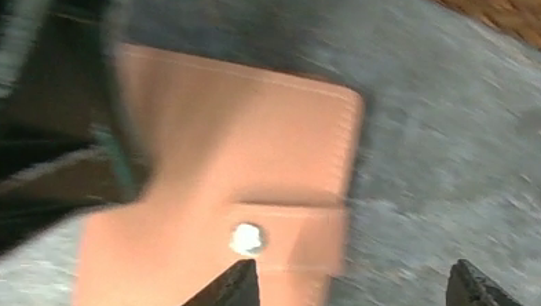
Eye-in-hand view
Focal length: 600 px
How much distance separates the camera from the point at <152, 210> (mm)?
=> 188
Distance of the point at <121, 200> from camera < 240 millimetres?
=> Yes.
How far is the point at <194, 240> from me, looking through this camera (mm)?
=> 186
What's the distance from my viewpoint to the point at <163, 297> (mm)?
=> 187
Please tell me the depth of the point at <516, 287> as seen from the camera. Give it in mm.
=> 196
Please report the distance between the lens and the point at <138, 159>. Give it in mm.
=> 175
